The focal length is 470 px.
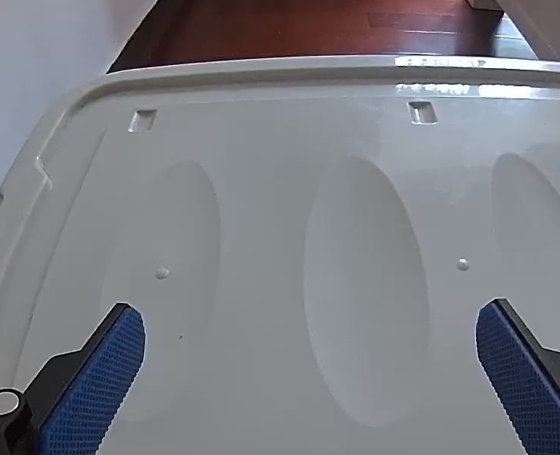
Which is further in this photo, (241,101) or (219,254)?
(241,101)

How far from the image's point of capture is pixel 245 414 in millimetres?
209

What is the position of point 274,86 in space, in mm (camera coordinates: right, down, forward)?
(-6, -118, 380)

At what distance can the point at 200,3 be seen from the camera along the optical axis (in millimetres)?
1400

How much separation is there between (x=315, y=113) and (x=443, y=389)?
228 mm

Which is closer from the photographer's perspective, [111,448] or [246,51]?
[111,448]

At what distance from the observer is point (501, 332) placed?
0.093m

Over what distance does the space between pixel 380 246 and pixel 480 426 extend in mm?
119

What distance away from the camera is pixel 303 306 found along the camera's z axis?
24.7cm

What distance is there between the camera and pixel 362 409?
0.207m

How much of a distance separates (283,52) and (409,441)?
3.588 ft

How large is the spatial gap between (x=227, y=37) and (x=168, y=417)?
1.199 metres

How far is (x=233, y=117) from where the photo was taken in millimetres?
355

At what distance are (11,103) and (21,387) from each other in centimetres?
55.1

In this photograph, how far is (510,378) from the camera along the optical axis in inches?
3.42

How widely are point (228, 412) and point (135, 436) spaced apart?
0.048 m

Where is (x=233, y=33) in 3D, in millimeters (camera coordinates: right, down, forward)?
(-139, -547, 1241)

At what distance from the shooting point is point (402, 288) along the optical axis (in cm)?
24.9

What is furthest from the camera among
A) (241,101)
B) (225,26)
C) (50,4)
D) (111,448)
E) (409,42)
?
(225,26)

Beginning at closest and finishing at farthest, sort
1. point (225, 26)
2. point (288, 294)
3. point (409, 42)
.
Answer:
point (288, 294), point (409, 42), point (225, 26)

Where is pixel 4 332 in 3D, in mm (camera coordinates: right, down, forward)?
(-166, 66, 240)

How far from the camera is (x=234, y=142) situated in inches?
13.23

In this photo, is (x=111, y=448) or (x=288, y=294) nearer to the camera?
(x=111, y=448)
